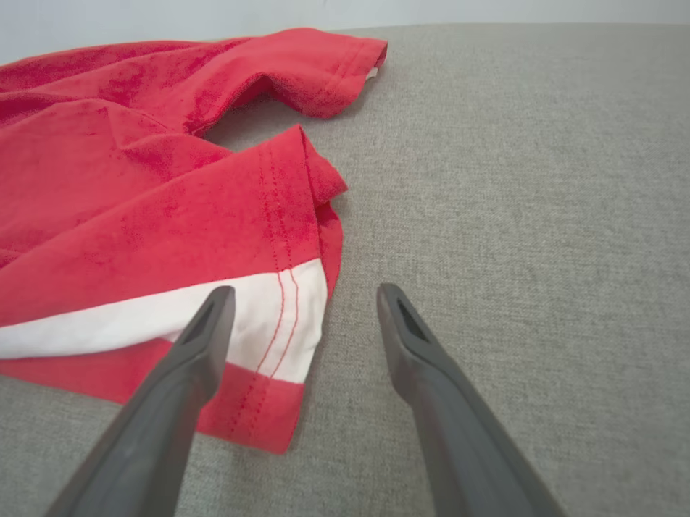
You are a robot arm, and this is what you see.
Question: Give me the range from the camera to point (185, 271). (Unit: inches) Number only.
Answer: 5

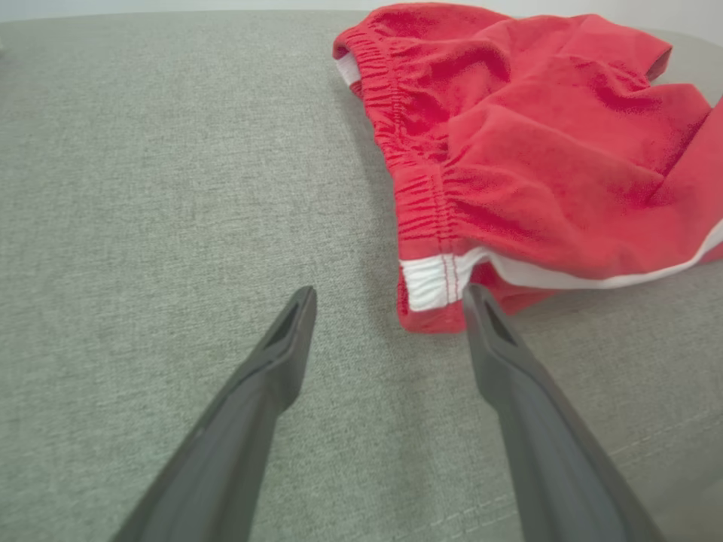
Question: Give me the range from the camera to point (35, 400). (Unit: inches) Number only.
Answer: 5

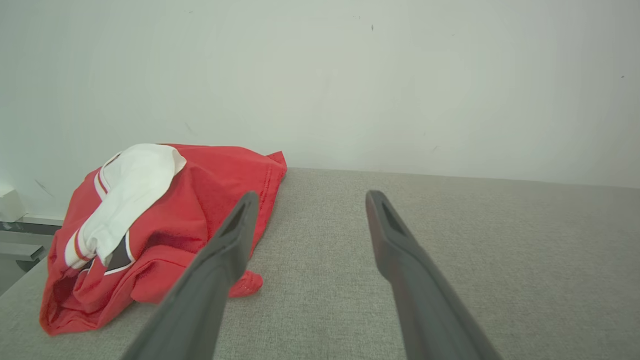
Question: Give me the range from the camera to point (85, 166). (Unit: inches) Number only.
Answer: 26

